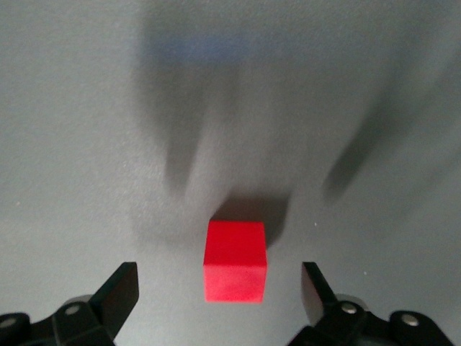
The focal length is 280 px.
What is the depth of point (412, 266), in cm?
19.6
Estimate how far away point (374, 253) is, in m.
0.190
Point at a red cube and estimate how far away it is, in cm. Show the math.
Pixel: (235, 259)
Endpoints: (234, 302), (236, 220)
Apparent size = sqrt((236 - 234)**2 + (302 - 220)**2) = 82 px
Actual size ~ 4.7 cm
Distance from the camera = focal length * actual size / apparent size = 280 * 4.7 / 82 = 16.0 cm
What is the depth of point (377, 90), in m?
0.130
